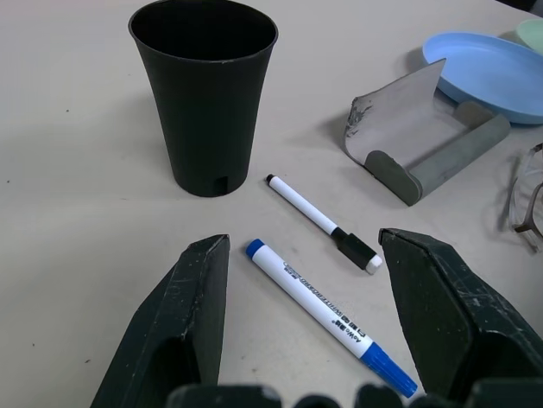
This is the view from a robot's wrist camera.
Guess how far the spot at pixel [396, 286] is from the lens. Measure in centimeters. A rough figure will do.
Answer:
The spot at pixel [396, 286] sits about 10 centimeters away.
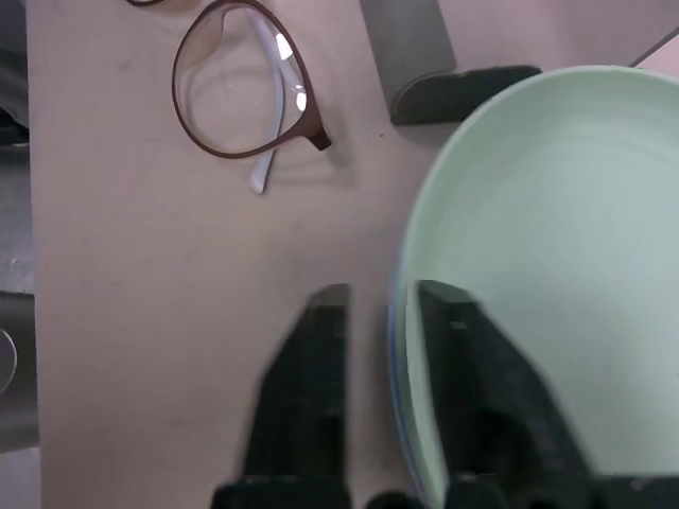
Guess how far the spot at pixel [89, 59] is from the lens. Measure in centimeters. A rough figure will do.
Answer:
The spot at pixel [89, 59] sits about 13 centimeters away.
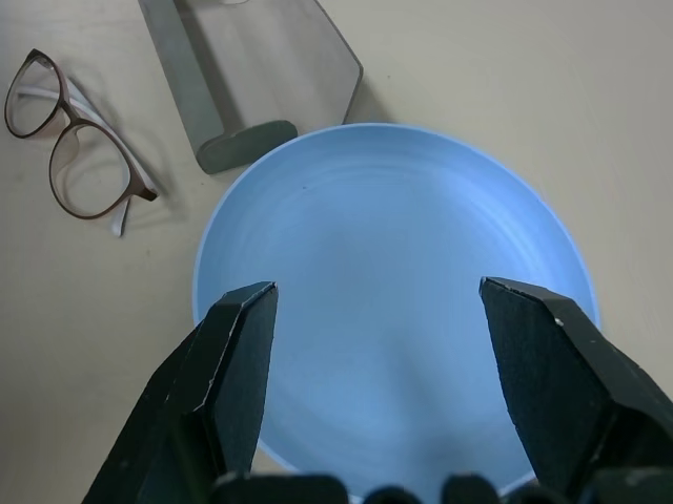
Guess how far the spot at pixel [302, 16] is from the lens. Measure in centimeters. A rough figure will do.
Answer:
The spot at pixel [302, 16] sits about 26 centimeters away.
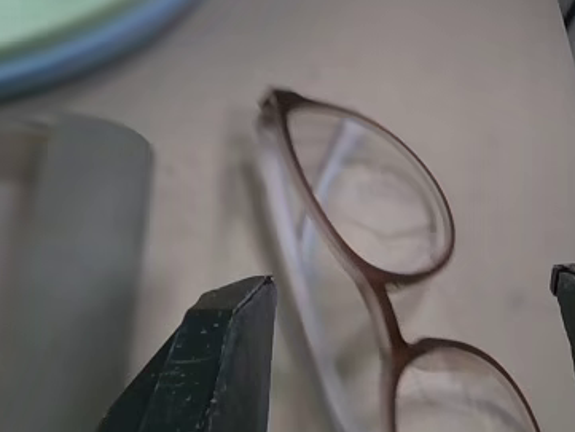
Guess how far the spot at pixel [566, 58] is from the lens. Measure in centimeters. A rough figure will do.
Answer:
The spot at pixel [566, 58] sits about 18 centimeters away.
